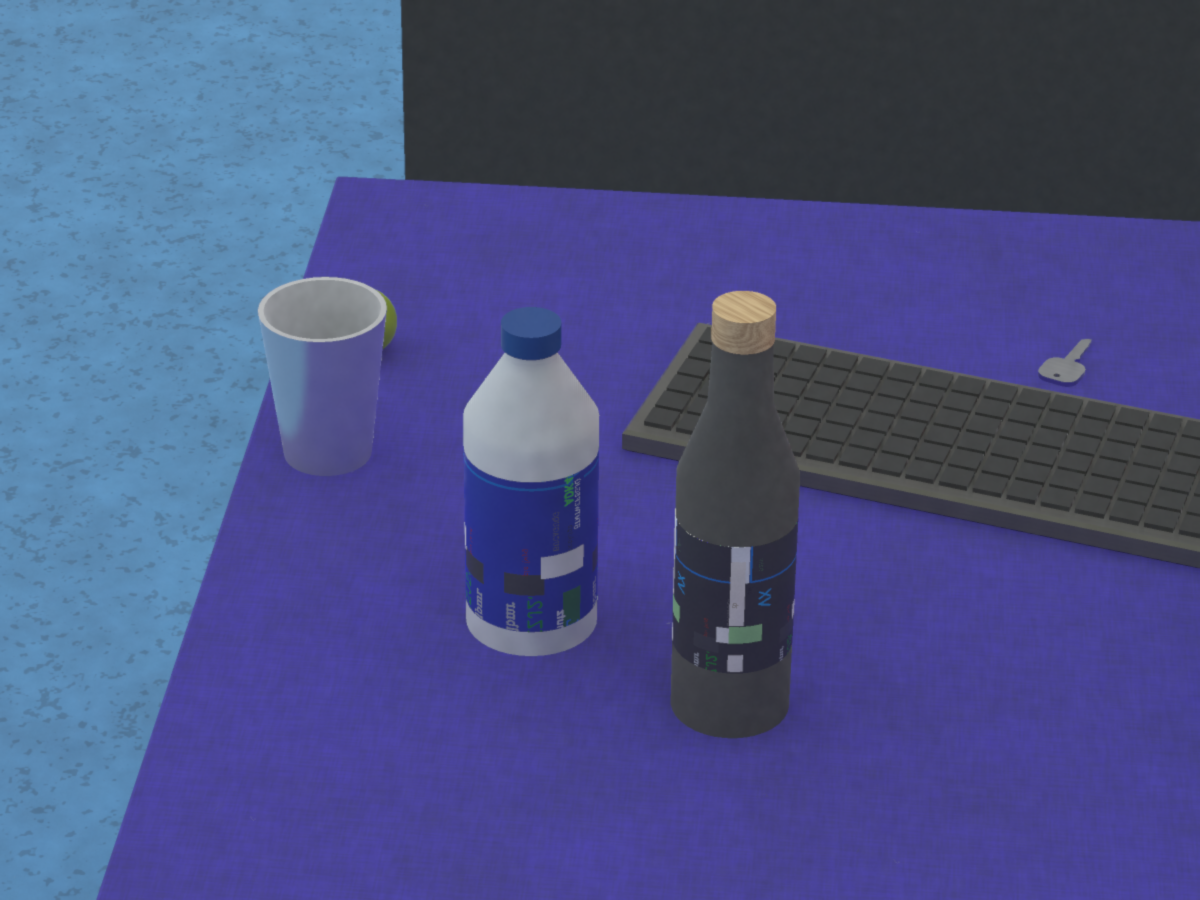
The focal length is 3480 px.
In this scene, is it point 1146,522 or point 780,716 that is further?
point 1146,522

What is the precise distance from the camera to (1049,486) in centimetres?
189.8

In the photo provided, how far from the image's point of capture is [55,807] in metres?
2.701

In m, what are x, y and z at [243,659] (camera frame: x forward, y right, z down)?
(1.782, -0.183, 0.107)

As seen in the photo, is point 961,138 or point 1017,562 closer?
point 1017,562

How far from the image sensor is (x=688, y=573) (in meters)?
1.690

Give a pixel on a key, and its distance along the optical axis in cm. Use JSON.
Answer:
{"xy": [1065, 367], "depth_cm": 202.7}

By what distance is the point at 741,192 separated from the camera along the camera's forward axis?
102.61 inches

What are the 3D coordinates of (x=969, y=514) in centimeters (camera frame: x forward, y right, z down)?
(189.1, 20.1, 3.5)

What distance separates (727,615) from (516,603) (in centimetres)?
13.2

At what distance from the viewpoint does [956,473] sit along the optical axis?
190.5cm

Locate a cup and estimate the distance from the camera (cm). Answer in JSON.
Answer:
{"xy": [324, 370], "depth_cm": 188.1}

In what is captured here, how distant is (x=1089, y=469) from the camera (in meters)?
1.915

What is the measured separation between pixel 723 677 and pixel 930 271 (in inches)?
19.38

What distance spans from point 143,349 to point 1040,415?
58.65 inches

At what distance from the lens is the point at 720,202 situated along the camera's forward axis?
2199mm

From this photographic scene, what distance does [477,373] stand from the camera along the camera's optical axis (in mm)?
2021

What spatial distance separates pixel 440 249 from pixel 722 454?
532 mm

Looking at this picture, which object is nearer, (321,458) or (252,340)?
(321,458)
